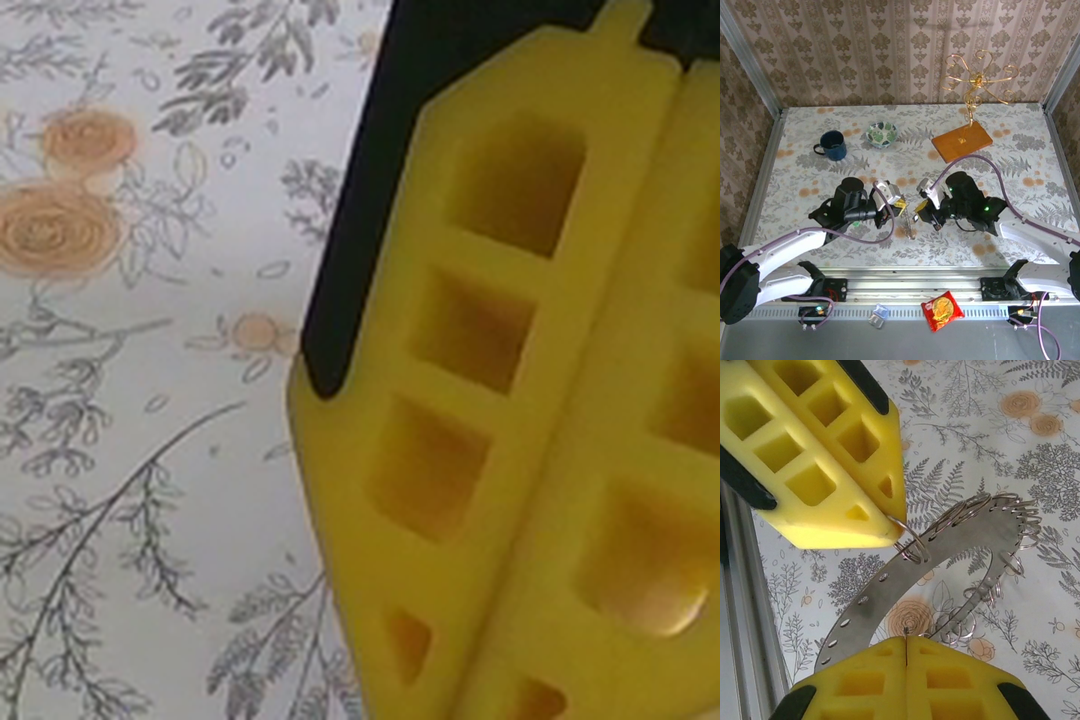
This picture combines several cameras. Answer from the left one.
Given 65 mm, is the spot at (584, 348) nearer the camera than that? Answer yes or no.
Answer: no
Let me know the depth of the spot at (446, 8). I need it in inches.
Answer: 4.5 in
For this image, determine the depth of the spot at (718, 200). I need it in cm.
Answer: 10.4 cm
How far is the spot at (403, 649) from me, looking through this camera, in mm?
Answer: 116 mm
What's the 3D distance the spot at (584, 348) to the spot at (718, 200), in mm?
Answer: 14 mm
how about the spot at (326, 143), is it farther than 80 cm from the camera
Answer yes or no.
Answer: no
